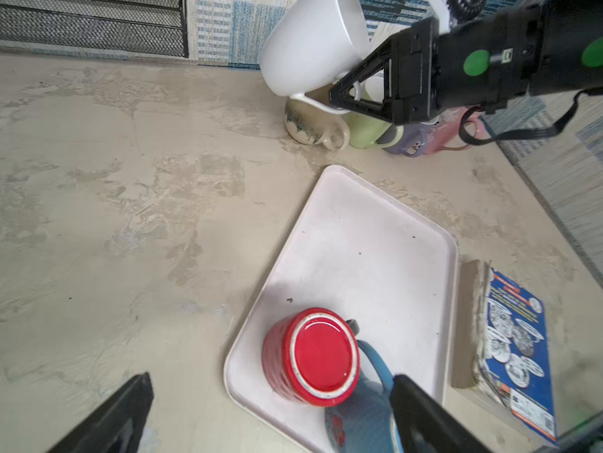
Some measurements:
Q: Which horizontal direction in the image must a gripper holding the white mug near (317, 43) go to deliver it to the book, left or right? Return JSON.
A: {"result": "right"}
Q: If the right side of the image is trimmed away right up to the gripper, is the blue mug near (359, 422) removed? Return JSON.
A: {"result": "yes"}
Q: Would a left-to-right scan of this photo reach the white mug near (317, 43) before the book? Return JSON.
A: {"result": "yes"}
Q: If the camera may only move in a straight line, which of the white mug near (317, 43) or the book is the shorter trip to bump? Return JSON.
A: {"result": "the white mug"}
